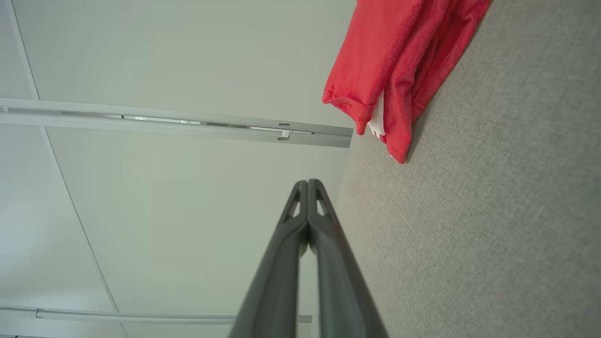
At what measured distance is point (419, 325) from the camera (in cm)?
18.2

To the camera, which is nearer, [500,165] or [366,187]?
[500,165]

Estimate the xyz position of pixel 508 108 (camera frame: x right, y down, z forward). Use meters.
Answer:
(0.113, -0.031, 0.121)

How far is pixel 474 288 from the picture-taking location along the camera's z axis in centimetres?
13.8

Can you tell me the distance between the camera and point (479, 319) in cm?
13.4

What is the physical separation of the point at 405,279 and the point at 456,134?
129 millimetres

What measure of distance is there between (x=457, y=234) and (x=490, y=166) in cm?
5.0

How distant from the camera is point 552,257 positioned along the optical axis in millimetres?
101

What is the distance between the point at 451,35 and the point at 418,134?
0.073m

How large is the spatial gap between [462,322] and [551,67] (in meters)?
0.155

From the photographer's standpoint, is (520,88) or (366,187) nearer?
(520,88)

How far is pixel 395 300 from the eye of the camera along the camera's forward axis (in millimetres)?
212

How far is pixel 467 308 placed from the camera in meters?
0.142

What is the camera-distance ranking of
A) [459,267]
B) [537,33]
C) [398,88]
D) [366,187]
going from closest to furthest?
[537,33] → [459,267] → [398,88] → [366,187]

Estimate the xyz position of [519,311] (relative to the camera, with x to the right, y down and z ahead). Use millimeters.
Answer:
(115, 76, 114)

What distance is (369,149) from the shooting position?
0.272 m

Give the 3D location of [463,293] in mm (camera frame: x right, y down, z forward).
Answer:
(106, 83, 146)

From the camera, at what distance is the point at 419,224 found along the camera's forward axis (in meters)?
0.185

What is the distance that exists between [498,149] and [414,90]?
84 mm

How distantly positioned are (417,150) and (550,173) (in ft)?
0.297

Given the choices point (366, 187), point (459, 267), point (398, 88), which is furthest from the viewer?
point (366, 187)

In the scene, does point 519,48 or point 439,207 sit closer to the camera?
point 519,48

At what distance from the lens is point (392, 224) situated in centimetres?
22.0
